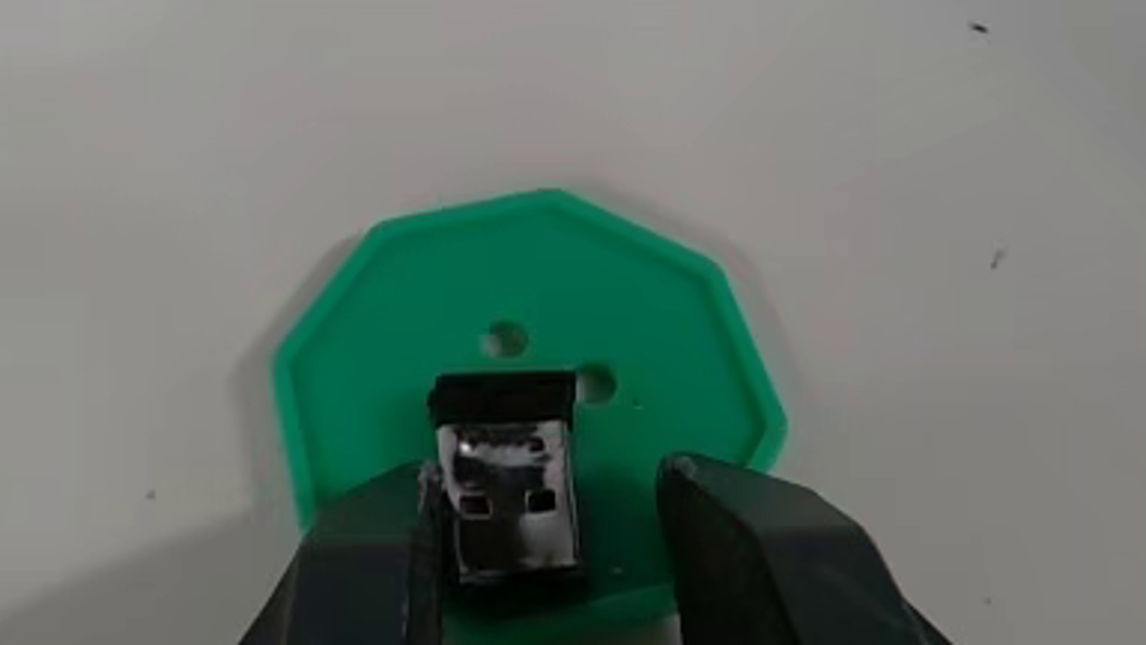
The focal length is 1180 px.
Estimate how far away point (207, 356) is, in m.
0.121
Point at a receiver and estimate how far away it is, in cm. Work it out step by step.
Position in the image: (502, 491)
Endpoints: (501, 375), (511, 581)
Span in the image = √((511 - 501)² + (581 - 375)²) = 206 px
Physical span ≈ 1.9 cm
Depth = focal length × physical span / span in the image = 1180 × 1.9 / 206 = 10.9 cm
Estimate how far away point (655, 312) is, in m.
0.118
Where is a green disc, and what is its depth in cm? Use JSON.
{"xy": [667, 323], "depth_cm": 11.8}
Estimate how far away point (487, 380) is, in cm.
10.8
